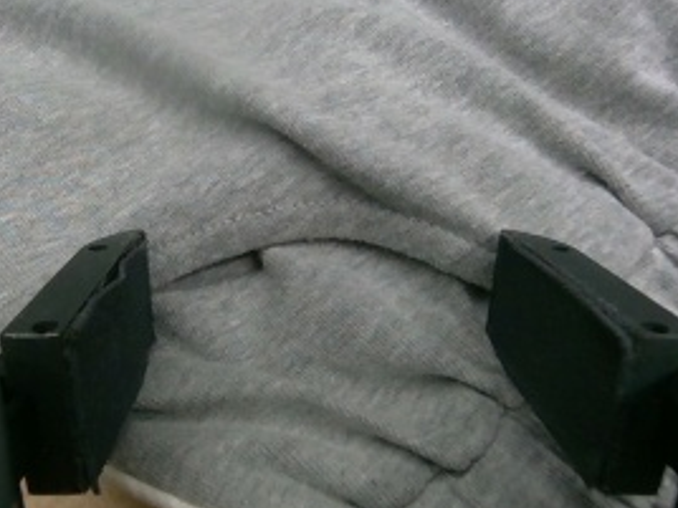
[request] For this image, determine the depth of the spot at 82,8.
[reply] Approximately 111 millimeters.
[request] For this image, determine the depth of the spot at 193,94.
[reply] Approximately 106 millimeters.
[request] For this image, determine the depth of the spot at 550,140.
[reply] Approximately 117 millimeters.
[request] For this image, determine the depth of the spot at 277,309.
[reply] Approximately 95 millimeters.
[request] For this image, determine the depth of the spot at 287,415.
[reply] Approximately 88 millimeters.
